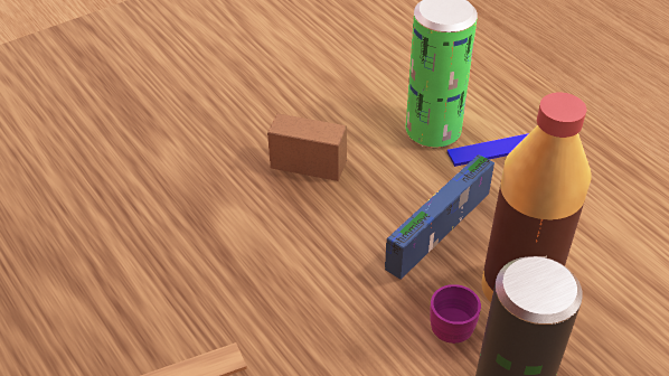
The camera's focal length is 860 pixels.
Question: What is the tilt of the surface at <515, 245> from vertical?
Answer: About 0°

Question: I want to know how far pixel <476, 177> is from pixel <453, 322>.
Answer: About 5.8 in

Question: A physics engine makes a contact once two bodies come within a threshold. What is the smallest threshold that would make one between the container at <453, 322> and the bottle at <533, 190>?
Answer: About 0.8 in

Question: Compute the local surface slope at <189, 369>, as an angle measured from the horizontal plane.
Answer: About 0°

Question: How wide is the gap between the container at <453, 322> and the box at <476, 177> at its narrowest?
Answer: About 1.6 in

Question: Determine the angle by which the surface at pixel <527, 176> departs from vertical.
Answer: About 25°

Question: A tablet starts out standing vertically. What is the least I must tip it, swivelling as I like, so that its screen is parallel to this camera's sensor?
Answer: About 44°

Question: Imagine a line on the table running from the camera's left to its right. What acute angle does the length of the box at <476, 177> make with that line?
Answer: About 50°

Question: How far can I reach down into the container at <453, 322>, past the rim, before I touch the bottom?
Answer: About 1.0 in

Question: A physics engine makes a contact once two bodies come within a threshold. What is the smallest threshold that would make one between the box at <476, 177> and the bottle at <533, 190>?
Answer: About 1.8 in

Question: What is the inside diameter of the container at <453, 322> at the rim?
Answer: About 1.3 in

